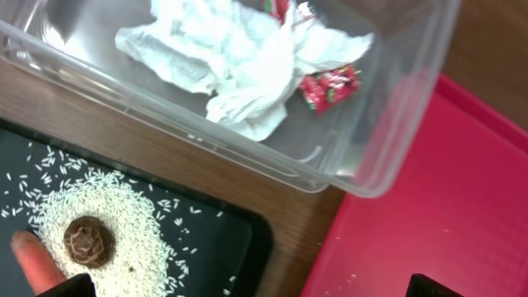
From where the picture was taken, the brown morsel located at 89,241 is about 25.0cm away.
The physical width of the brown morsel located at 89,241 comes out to 4.3cm.
